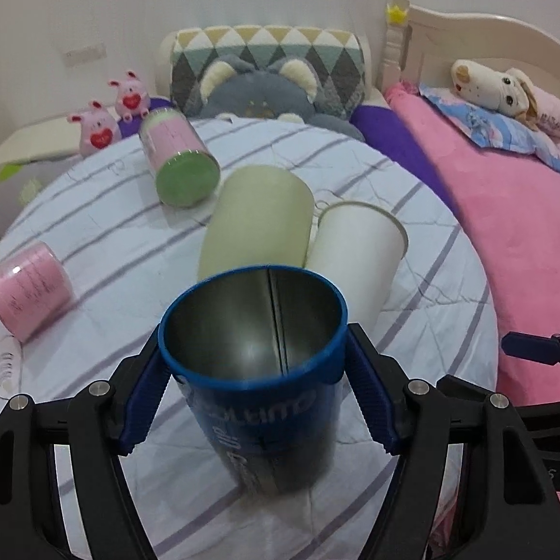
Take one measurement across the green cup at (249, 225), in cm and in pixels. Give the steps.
Real size: about 7.0 cm
Opposite edges: (210, 219), (310, 235)
Apparent size = sqrt((310 - 210)^2 + (235 - 219)^2) = 101 px
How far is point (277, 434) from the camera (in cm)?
9.2
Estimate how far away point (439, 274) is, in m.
0.231
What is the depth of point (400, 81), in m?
0.936
